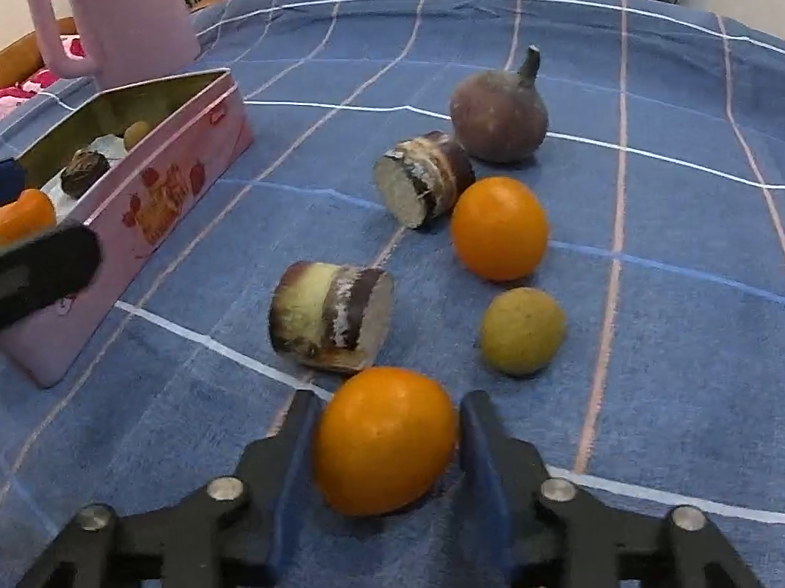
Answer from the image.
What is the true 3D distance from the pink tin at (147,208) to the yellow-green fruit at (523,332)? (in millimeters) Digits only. 176
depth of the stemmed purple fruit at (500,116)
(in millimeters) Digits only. 189
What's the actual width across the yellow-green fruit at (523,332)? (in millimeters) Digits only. 26
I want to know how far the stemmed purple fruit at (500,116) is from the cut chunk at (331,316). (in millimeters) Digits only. 127
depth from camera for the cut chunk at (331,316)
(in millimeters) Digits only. 122
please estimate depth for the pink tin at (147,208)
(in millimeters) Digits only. 192
